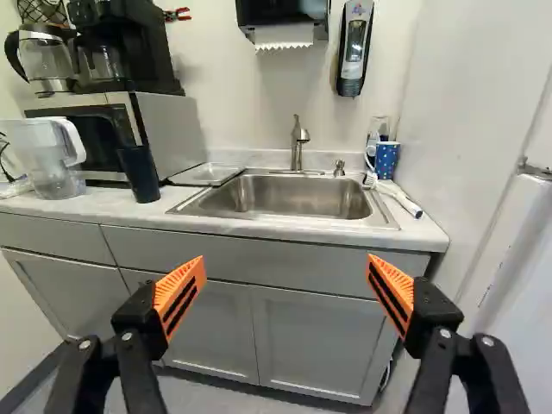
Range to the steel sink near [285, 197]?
About 967 mm.
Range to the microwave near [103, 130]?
About 697 mm.
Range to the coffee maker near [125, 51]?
About 709 mm.
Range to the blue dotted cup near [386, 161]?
About 809 mm.
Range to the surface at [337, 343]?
About 657 mm.
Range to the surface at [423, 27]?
About 664 mm.
